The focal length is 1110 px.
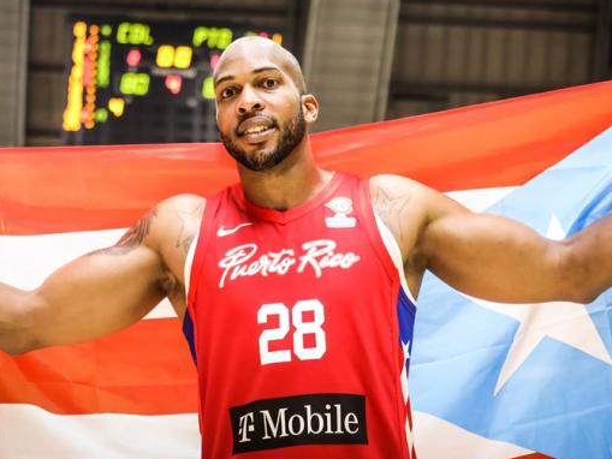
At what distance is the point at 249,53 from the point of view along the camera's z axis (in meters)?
2.99

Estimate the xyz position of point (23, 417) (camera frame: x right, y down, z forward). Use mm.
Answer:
(-928, 618, 3649)

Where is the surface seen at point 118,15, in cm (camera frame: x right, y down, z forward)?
(-165, -189, 977)

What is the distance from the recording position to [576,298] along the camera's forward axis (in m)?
3.20

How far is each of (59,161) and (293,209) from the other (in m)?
1.16

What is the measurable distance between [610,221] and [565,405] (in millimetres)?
673

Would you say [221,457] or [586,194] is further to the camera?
[586,194]

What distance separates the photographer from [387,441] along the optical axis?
2.77m

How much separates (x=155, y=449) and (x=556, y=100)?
5.92 ft

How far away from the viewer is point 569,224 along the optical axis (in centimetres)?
359

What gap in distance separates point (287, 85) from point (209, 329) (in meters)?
0.68

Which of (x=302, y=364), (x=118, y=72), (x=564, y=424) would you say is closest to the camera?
(x=302, y=364)

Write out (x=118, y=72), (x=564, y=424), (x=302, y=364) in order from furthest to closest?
(x=118, y=72)
(x=564, y=424)
(x=302, y=364)

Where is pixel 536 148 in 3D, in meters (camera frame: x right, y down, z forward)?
(0.79, -0.28, 3.80)

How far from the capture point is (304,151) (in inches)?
120

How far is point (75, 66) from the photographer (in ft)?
30.6

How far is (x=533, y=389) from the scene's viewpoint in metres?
3.55

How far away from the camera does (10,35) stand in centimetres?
942

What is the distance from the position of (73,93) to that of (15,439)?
5.86 m

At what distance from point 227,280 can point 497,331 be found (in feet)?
3.57

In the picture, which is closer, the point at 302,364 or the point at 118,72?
the point at 302,364

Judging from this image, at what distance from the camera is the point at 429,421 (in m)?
3.60

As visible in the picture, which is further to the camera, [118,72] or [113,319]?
[118,72]
